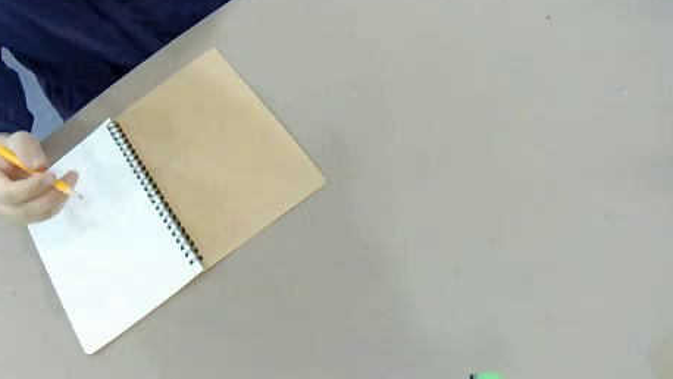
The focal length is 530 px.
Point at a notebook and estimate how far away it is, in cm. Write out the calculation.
Pixel: (194, 169)
Edges: (48, 275), (269, 112)
Size in the image = √((269 - 48)² + (275 - 112)²) = 275 px
Real size ≈ 28.0 cm
Distance = focal length · real size / size in the image = 530 · 28.0 / 275 = 54.0 cm
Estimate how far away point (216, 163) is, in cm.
51.0
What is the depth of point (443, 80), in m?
0.483
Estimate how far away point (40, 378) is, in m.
0.484
